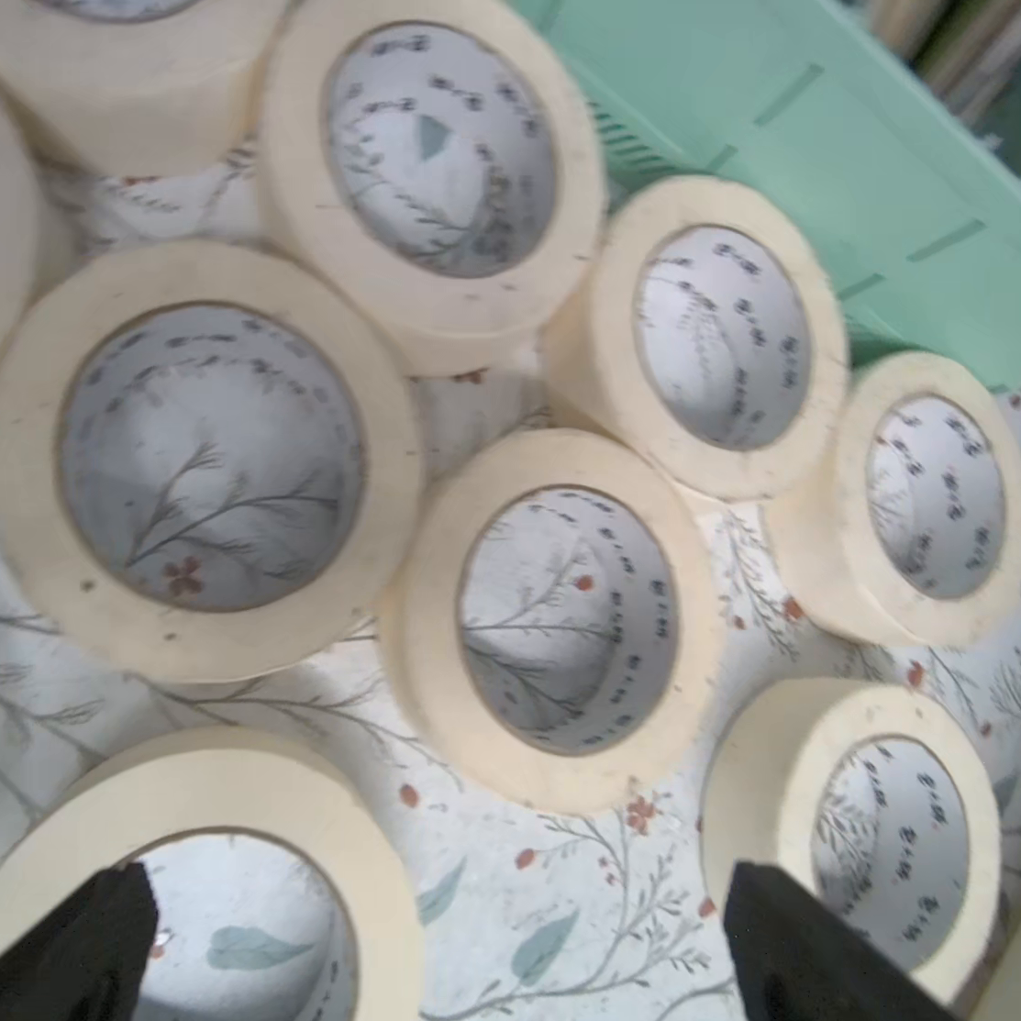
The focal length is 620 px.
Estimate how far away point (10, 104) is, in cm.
17.2
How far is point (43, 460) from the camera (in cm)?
15.4
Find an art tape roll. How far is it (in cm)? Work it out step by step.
Pixel: (900, 795)
Edge pixels: (716, 753), (999, 876)
Span in pixels = √((999 − 716)² + (876 − 753)²) = 309 px
True span ≈ 11.8 cm
Depth = focal length × true span ÷ span in pixels = 620 × 11.8 ÷ 309 = 23.7 cm
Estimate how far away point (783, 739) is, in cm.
22.8
